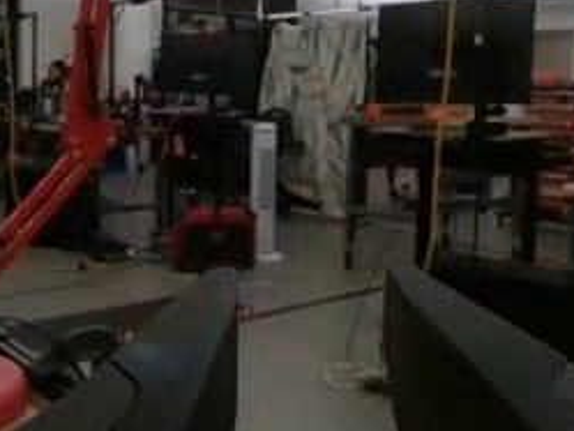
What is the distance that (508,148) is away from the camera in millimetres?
2981

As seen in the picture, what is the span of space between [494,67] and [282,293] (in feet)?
5.981

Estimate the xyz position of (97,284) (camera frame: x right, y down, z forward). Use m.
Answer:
(-1.064, 0.385, 4.179)

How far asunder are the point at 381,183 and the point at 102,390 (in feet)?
17.530

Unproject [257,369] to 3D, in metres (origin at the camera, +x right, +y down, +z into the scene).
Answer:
(-0.127, 0.628, 3.108)

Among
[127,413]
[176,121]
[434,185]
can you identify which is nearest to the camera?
[127,413]

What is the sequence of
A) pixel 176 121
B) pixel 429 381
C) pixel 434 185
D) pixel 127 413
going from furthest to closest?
pixel 176 121
pixel 434 185
pixel 429 381
pixel 127 413

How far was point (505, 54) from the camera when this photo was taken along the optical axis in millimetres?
2858

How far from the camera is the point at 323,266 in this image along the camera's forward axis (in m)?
4.850

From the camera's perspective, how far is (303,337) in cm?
352.8

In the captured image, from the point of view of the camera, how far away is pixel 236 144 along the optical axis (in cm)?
480.0

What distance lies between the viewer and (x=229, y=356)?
96mm

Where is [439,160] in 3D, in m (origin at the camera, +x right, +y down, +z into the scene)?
(0.591, -0.220, 2.964)

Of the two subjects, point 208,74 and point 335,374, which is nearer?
point 335,374

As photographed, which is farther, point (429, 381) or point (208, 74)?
point (208, 74)

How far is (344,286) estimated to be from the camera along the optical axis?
14.349 ft

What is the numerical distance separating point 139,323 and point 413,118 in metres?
1.567

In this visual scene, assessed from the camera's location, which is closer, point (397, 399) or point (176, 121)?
point (397, 399)

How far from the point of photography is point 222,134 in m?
4.806

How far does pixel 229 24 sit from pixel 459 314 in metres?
5.439

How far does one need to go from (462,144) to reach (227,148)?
2.125 meters

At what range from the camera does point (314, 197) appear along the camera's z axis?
560.6 centimetres

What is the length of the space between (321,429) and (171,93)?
3.027 meters
